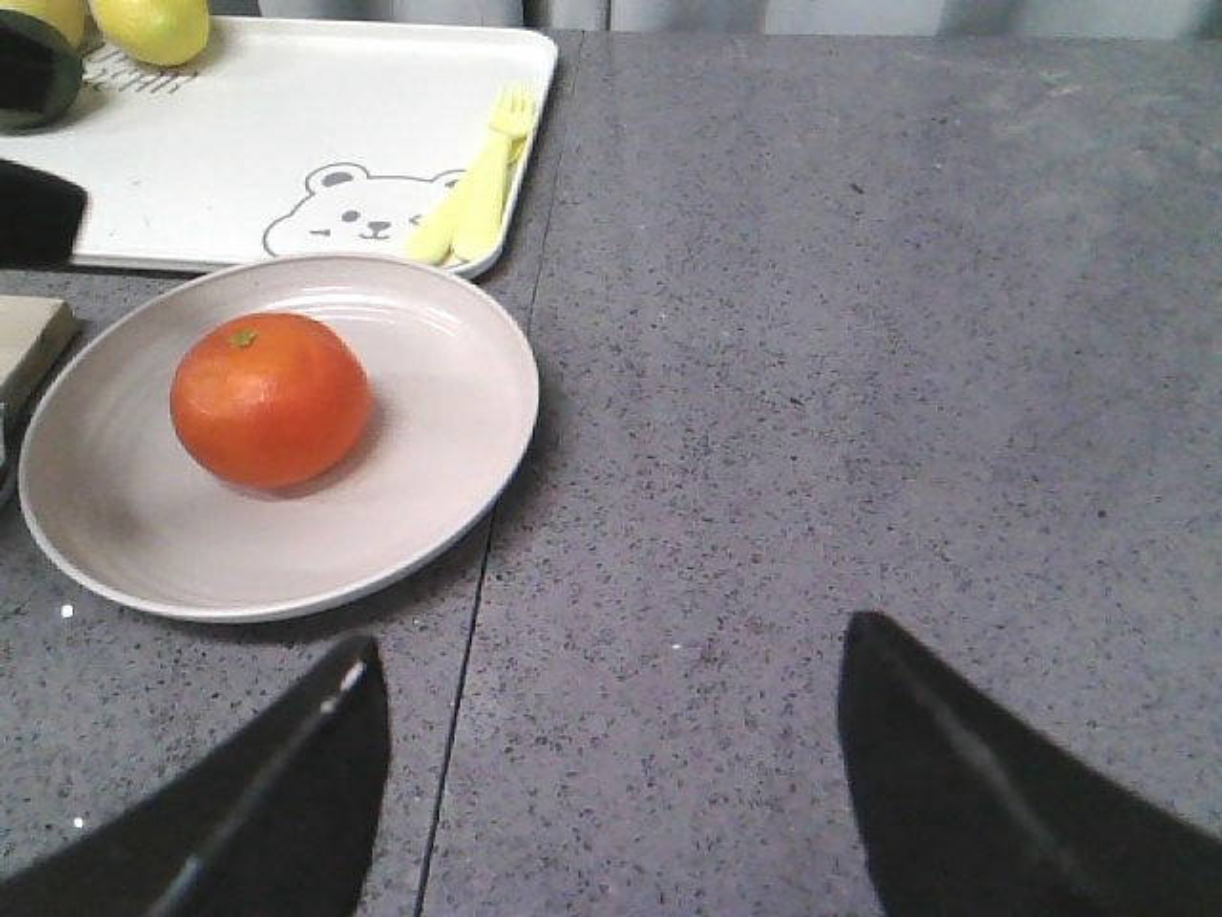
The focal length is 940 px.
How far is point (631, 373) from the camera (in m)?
0.426
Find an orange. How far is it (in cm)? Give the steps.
Position in the image: (270, 398)
Edges: (182, 444), (356, 357)
Size in the image = √((356 - 182)² + (444 - 357)²) = 195 px
Real size ≈ 7.2 cm
Distance = focal length · real size / size in the image = 940 · 7.2 / 195 = 34.7 cm
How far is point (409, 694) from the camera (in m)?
0.317
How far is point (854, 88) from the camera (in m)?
0.610
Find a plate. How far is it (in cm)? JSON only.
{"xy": [442, 383], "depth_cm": 41.8}
